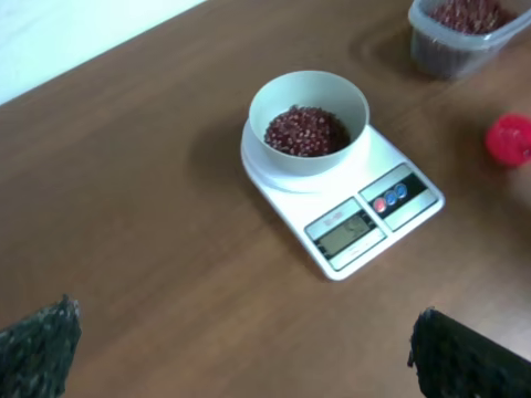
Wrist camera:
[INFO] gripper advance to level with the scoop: 12.3 inches
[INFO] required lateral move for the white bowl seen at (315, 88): Right
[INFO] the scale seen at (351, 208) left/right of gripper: Right
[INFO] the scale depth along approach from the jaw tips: 10.4 inches
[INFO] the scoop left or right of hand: Right
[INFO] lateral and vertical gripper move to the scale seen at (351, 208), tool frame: Right 4.1 inches, down 4.0 inches
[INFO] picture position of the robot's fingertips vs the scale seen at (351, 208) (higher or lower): Lower
